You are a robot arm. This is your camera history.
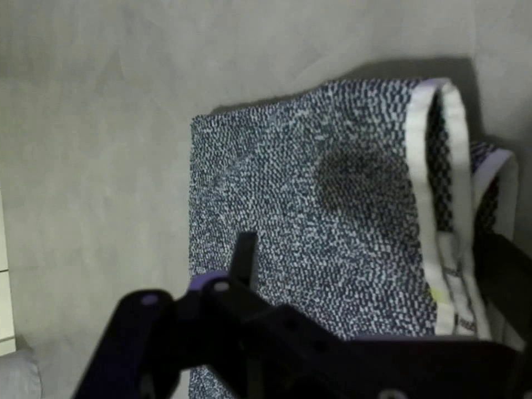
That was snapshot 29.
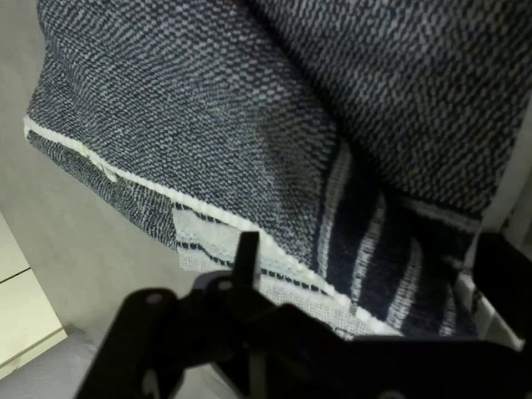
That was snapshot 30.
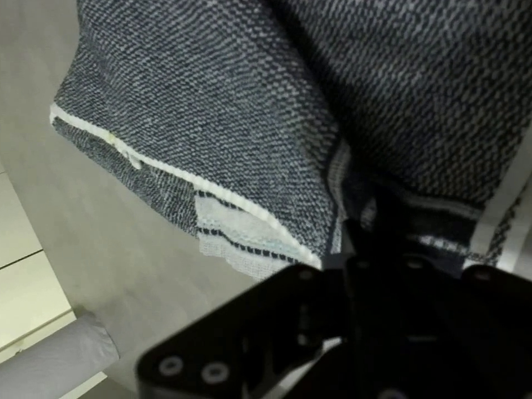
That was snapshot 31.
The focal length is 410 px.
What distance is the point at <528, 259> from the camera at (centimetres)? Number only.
17.3
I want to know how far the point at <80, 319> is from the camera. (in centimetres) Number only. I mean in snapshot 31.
67.0
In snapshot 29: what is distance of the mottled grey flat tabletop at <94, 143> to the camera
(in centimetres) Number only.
47.4
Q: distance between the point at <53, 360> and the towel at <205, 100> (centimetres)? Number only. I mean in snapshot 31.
54.6
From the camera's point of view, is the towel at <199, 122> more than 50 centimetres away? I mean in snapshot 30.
No.
